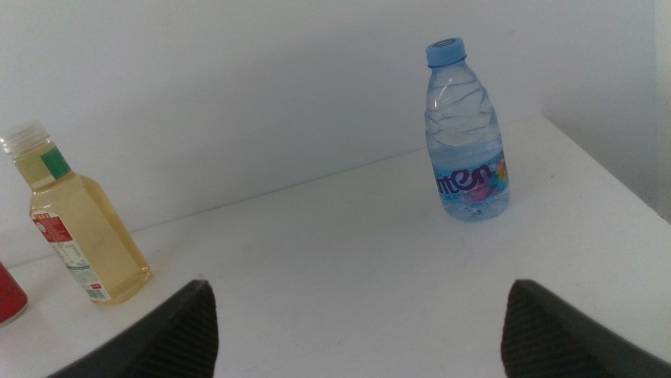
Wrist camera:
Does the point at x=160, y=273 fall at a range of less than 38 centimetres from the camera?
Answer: No.
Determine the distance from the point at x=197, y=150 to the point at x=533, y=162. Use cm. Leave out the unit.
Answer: 42.2
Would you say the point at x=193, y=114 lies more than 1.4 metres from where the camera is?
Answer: No.
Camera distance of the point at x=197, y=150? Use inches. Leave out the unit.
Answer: 25.4
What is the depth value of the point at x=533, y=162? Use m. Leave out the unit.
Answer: 0.509
